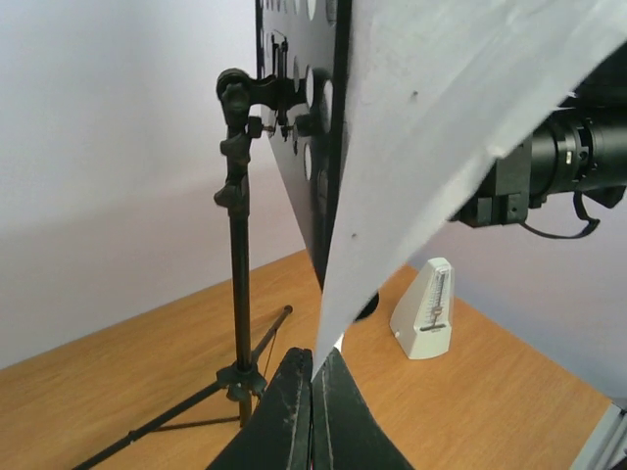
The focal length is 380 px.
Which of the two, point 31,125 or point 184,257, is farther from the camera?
point 184,257

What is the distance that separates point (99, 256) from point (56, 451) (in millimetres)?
310

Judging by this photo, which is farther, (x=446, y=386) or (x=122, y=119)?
(x=446, y=386)

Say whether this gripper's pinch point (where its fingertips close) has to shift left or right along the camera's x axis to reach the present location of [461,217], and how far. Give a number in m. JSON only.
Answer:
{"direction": "right", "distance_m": 0.092}

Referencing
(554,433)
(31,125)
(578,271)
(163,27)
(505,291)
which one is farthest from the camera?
(505,291)

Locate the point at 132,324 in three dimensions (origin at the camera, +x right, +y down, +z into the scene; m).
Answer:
(-0.364, 0.189, 0.781)

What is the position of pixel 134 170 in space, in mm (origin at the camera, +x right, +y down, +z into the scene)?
(-304, -106, 660)

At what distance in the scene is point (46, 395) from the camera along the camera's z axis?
0.639m

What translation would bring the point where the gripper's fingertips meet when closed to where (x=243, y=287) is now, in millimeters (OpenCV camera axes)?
(-74, 27, 327)

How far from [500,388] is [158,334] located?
66.8cm

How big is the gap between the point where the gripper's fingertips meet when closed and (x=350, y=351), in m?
0.704

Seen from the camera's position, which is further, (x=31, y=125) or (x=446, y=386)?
(x=446, y=386)

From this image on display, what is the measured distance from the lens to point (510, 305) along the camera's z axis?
86.9cm

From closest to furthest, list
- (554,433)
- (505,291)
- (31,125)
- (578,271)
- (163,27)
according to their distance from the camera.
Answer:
(31,125)
(163,27)
(554,433)
(578,271)
(505,291)

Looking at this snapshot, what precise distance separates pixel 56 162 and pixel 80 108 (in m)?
0.090

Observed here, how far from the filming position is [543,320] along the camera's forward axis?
0.820 metres

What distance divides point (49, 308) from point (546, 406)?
91.0cm

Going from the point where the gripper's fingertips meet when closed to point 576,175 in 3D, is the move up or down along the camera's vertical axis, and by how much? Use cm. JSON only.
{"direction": "up", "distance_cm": 6.9}

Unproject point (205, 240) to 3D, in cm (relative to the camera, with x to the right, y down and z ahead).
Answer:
(-22.6, 1.8, 82.4)

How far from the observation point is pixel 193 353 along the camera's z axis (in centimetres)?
73.1

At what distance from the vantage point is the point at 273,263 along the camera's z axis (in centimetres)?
98.5

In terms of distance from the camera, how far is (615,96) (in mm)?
225

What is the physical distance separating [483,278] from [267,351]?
0.532 metres

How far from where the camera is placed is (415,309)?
0.735m

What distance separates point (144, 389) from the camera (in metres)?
0.662

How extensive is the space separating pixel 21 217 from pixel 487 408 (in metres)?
0.835

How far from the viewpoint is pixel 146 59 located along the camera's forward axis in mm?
593
